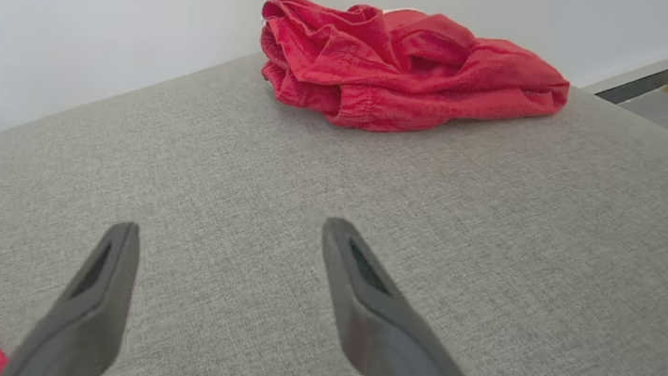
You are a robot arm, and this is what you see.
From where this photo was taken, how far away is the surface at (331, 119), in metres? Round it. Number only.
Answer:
0.29
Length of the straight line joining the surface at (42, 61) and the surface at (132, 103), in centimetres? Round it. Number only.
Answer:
22
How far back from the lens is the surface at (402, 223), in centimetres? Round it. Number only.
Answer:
23
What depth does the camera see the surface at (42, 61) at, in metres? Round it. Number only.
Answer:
0.50
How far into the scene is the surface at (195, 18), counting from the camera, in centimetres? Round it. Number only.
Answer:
55
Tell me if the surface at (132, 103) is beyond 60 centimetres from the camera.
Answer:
no
